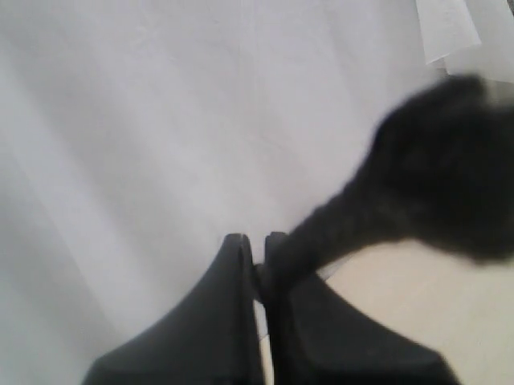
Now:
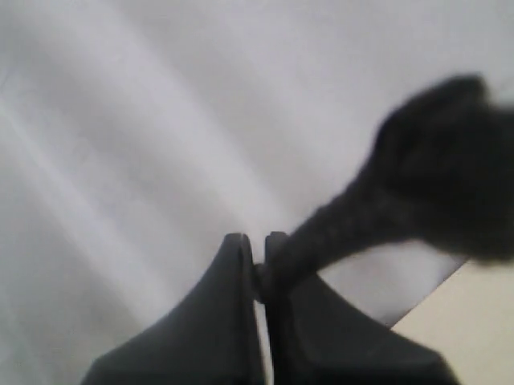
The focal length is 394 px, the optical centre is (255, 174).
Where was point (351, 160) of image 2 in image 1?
[209, 202]
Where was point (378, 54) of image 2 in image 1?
[242, 108]
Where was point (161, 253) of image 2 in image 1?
out of view
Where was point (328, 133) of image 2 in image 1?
[190, 174]
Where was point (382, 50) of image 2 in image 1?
[246, 105]
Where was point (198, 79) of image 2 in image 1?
[54, 102]
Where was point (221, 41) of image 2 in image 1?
[85, 68]
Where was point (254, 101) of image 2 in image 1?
[116, 134]
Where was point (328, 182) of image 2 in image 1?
[184, 222]
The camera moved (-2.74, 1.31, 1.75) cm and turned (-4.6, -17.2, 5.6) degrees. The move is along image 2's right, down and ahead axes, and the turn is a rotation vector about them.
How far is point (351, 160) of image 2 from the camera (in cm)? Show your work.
Match in image 1: (209, 202)
Lens distortion: small
Corrected for the turn = (209, 202) rotated by (4.6, 17.2, -5.6) degrees = (330, 169)
Shift in x = 330 − 351 = -21 px
Pixels from centre = 330 − 255 = 75 px
Depth = (focal length × move right − pixels from centre × move ahead) / shift = (394 × (-2.74) − 75 × 1.75) / (-21) = (-1079.56 − 131.25) / (-21) = -1210.81 / (-21) = 57.7 cm
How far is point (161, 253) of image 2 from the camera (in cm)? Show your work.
Match in image 1: out of view, so can't triangulate
Depth by eye ≈ 52.3 cm
